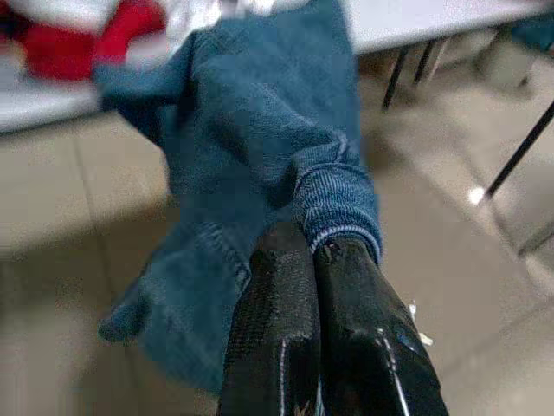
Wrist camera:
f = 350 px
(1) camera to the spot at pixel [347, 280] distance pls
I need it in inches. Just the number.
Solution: 2.6
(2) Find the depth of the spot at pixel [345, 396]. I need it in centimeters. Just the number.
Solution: 6.1
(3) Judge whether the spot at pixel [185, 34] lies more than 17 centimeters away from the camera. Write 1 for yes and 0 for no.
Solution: 1
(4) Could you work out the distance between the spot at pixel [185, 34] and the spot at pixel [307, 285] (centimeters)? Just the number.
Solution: 35.2
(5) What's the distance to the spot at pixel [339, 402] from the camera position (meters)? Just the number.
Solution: 0.062
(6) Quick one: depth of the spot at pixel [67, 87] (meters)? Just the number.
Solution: 0.287
